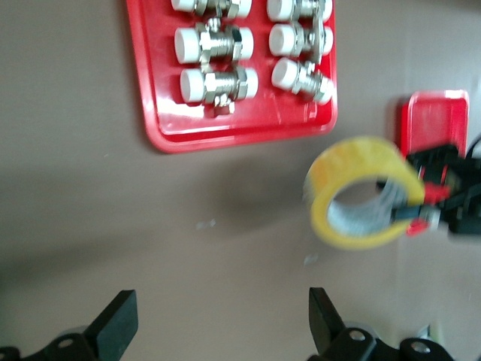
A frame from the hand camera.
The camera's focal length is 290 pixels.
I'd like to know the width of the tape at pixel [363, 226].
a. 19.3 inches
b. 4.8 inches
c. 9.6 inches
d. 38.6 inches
b.
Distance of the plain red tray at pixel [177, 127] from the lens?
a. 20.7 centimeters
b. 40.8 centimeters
b.
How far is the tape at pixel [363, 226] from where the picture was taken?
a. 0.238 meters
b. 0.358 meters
b.
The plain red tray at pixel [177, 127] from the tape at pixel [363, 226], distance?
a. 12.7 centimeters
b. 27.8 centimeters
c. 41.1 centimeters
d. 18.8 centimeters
b.
